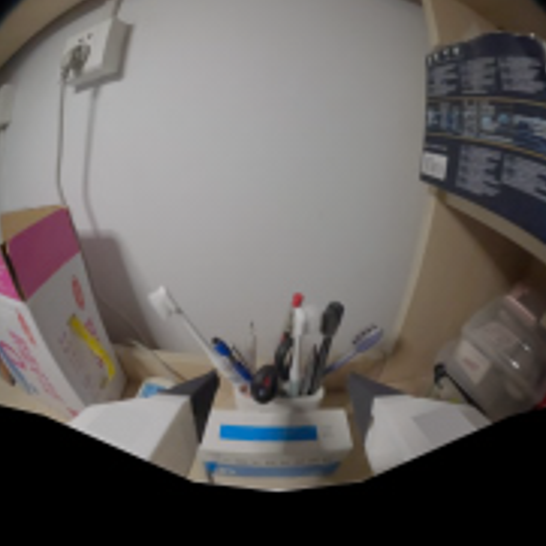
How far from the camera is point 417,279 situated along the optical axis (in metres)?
0.275

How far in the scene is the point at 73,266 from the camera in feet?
0.757

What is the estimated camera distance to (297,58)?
22.8 cm

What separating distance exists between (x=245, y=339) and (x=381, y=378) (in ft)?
0.733

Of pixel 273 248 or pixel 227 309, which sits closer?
pixel 273 248

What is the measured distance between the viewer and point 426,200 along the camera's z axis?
25.0 centimetres

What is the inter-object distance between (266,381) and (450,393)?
219 mm

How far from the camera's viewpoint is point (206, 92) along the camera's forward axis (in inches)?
9.70

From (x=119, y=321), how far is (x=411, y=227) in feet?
1.605

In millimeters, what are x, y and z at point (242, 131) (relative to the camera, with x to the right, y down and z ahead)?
(-36, -163, 271)

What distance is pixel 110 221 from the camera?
12.54 inches

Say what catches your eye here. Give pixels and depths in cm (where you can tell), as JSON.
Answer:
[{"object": "clear plastic container", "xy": [505, 354]}, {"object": "dark printed box", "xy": [505, 128]}, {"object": "blue band", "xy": [269, 432]}, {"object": "wall socket", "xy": [98, 55]}, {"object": "toothbrush holder", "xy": [285, 387], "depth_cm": 23.2}]

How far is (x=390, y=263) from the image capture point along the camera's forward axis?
1.169 feet

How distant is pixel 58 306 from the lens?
0.199 m

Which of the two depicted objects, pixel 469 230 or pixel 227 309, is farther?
pixel 227 309

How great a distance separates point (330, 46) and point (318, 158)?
150 mm

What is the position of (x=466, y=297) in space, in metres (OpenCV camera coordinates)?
(0.262, 0.038, 0.287)

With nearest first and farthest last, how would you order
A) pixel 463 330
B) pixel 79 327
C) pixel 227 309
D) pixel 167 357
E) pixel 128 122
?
pixel 463 330
pixel 79 327
pixel 128 122
pixel 167 357
pixel 227 309
